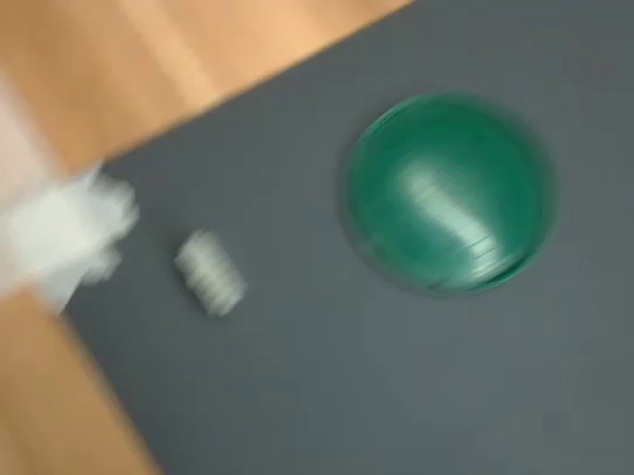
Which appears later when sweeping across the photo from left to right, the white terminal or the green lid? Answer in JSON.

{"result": "the green lid"}

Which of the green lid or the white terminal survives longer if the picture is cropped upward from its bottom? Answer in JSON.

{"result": "the green lid"}

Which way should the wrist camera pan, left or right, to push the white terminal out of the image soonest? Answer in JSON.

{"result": "right"}

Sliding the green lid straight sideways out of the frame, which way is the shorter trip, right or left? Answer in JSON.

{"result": "right"}

